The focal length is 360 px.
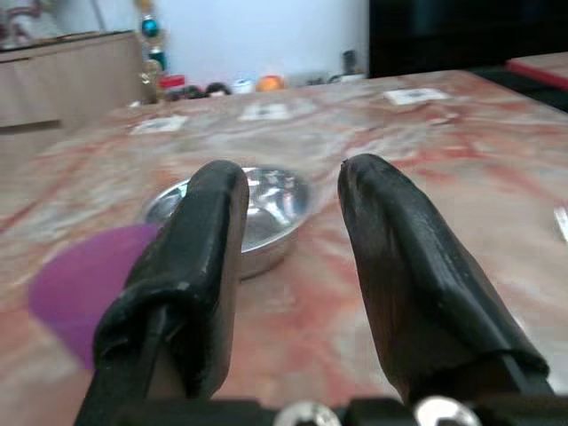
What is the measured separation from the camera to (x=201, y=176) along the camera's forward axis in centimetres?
8.6

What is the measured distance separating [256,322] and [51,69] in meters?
0.976

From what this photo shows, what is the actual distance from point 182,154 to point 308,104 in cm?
31.4

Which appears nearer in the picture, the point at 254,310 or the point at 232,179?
the point at 232,179

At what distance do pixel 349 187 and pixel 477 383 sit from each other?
52 mm

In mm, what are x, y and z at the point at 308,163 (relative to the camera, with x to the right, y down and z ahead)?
(35, -59, 471)

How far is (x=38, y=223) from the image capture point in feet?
1.367

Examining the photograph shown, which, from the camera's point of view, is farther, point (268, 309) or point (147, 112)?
point (147, 112)

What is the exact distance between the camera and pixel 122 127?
0.777 metres

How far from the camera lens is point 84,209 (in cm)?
43.6

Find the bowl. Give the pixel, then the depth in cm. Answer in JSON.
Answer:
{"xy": [266, 208], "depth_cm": 33.9}

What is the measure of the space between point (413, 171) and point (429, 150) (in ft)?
0.236

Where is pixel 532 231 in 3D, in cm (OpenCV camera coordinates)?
(20.9, 1.8, 29.4)

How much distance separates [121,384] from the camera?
5.9 centimetres

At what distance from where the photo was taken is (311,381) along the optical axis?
0.202 metres

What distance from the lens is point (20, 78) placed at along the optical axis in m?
0.877

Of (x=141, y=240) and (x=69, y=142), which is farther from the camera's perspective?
(x=69, y=142)

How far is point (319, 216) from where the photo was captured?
34.5cm
